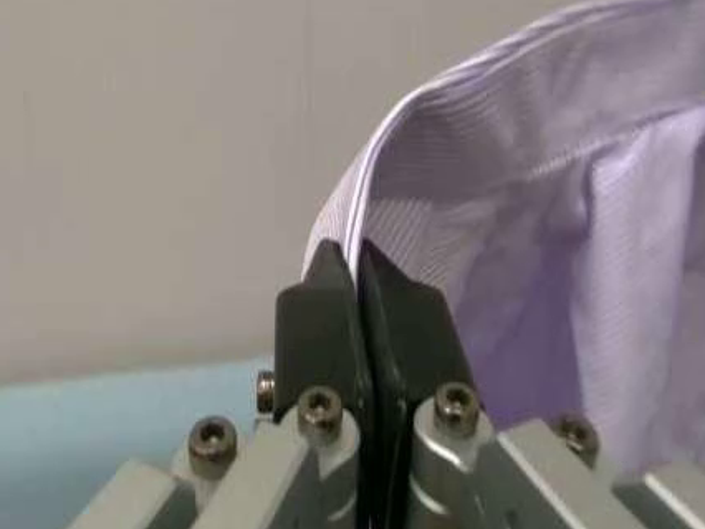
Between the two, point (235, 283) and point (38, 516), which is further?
point (235, 283)

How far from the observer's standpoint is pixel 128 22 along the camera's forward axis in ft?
1.826

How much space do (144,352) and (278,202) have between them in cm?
22.6

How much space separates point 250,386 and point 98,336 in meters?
0.211

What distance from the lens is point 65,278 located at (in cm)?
61.5

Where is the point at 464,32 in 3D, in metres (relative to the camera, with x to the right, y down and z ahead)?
(0.129, -0.205, 0.653)

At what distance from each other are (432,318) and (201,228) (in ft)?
1.860

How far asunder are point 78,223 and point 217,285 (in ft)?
0.568

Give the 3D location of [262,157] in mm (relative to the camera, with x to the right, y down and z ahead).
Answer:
(-109, -95, 635)

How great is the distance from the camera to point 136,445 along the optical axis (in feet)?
1.816

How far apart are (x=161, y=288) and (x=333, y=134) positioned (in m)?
0.255

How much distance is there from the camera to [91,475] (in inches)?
21.29

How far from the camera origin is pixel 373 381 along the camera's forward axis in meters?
0.103

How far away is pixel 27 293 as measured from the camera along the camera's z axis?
60.8cm

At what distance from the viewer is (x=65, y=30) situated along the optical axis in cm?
54.3

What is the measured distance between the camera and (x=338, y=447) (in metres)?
0.087

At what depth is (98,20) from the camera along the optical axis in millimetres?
548

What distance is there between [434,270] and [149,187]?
51.6 cm

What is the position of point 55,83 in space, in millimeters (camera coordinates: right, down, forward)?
(-322, -148, 554)
